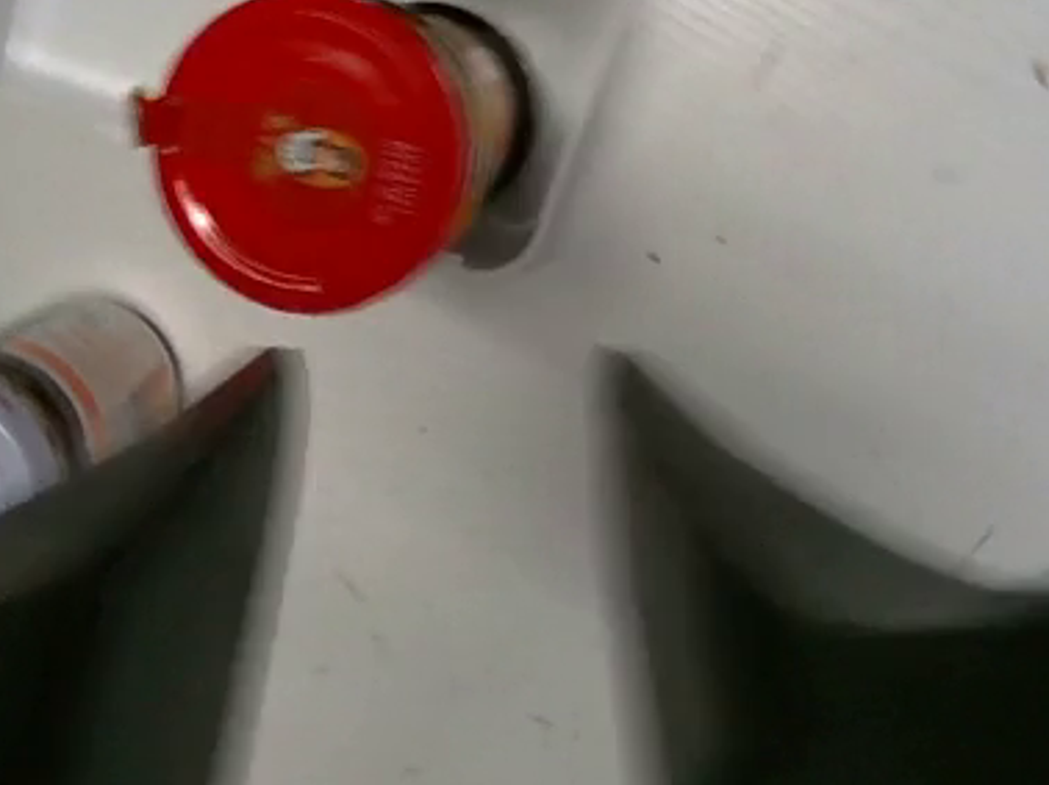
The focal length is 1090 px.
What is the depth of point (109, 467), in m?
0.100
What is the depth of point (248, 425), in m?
0.114
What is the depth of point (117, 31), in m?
0.359
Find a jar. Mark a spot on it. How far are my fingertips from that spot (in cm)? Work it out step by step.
Where the fingertips would meet: pixel (448, 373), depth: about 14.9 cm
Jar: pixel (331, 131), depth: about 21.6 cm
Ahead = object depth - fingertip depth = 21.6 - 14.9 = 6.7 cm
Right of the fingertips: about -2.6 cm
Down from the fingertips: about -4.1 cm
Straight-line distance = sqrt(ahead^2 + right^2 + down^2) = sqrt(6.7^2 + (-2.6)^2 + (-4.1)^2) = 8.3 cm
